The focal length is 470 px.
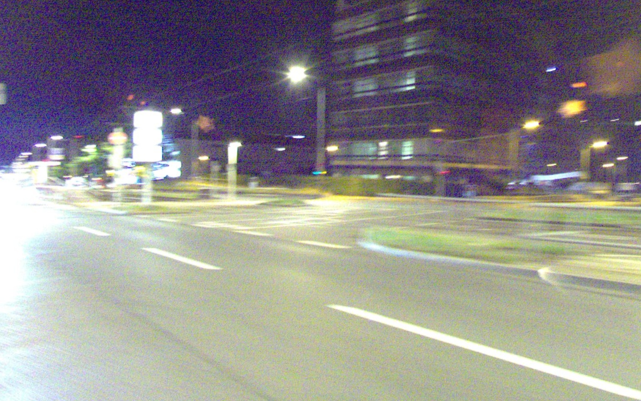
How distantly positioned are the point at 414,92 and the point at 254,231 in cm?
4228

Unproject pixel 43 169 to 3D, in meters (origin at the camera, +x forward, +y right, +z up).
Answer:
(44.21, -25.87, 2.78)

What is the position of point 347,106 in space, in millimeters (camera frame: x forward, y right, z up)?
(58367, 3455, 11477)

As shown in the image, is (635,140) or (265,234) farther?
(635,140)

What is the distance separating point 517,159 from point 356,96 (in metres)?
25.0

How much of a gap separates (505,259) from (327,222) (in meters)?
10.4

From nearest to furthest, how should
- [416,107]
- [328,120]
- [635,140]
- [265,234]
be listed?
[265,234], [635,140], [416,107], [328,120]

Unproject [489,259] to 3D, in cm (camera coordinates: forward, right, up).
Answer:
(735, 264, -88)

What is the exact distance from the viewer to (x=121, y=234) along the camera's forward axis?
1295 centimetres

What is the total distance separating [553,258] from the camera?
754 cm

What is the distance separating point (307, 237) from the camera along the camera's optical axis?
470 inches

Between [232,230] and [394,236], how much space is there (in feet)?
18.9

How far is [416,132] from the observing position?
2004 inches

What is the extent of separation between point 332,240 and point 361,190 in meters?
40.1

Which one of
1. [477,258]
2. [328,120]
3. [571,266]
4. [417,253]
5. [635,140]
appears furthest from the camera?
[328,120]

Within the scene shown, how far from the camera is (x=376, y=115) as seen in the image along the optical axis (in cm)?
5599

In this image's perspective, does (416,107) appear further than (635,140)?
Yes

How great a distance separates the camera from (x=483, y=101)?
5771 cm

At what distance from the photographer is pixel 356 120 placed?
58976 mm

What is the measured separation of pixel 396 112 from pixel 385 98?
9.00 feet

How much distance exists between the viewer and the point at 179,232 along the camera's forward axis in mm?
13281

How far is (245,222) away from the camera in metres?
17.2

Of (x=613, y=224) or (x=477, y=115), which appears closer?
(x=613, y=224)
